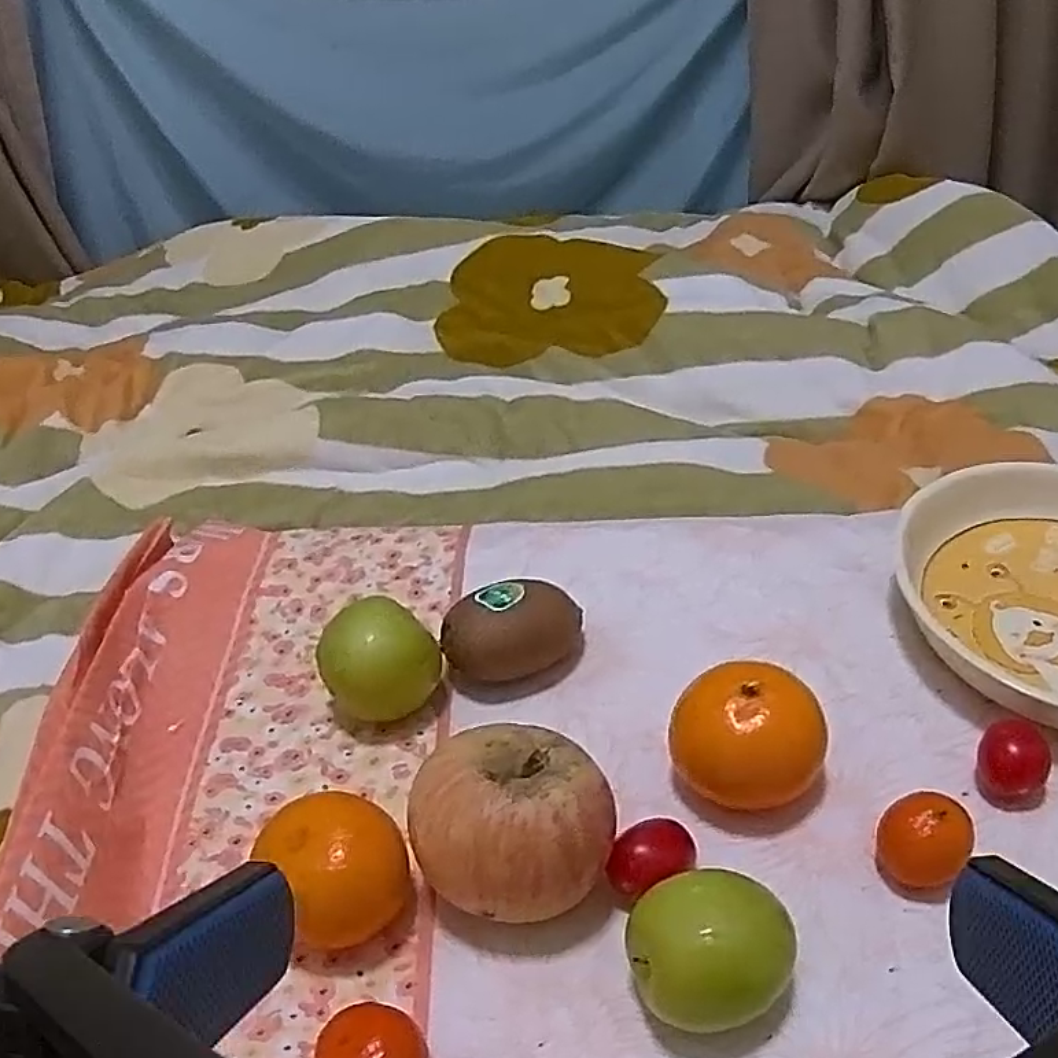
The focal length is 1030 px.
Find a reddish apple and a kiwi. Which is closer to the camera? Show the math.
Reddish apple: at (512, 821), depth ≈ 32.4 cm
Kiwi: at (512, 629), depth ≈ 43.7 cm
Compare the depths: 32.4 < 43.7
Closer to the camera: reddish apple
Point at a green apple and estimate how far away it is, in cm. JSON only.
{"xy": [711, 948], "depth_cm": 30.7}
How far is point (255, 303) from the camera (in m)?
1.185
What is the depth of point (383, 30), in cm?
134.8
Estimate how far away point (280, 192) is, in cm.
148.8
